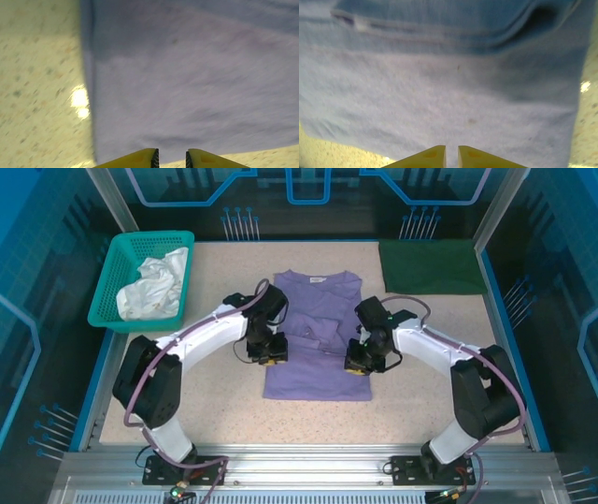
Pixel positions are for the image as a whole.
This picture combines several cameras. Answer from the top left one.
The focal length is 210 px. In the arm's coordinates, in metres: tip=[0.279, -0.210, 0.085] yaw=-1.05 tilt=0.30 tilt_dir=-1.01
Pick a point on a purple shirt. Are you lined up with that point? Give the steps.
Purple shirt: pixel (201, 78)
Where the gripper would land: (144, 86)
Offset right in the image ~ 0.047 m
Offset up in the image ~ 0.001 m
Image right, in the arm's axes = (cos(yaw), sin(yaw)) = (cos(-1.05), sin(-1.05)) = (0.498, -0.867)
Image up, in the arm's axes = (-sin(yaw), cos(yaw)) = (0.867, 0.498)
Move = offset right * image right + offset up * image up = 0.047 * (0.498, -0.867) + 0.001 * (0.867, 0.498) = (0.024, -0.040) m
Goal = tip + move = (0.279, -0.210) + (0.024, -0.040) = (0.303, -0.250) m
Distance to move = sqrt(0.024**2 + (-0.040)**2) = 0.047 m
Lined up (within 0.02 m)? 0.047 >= 0.02, so no
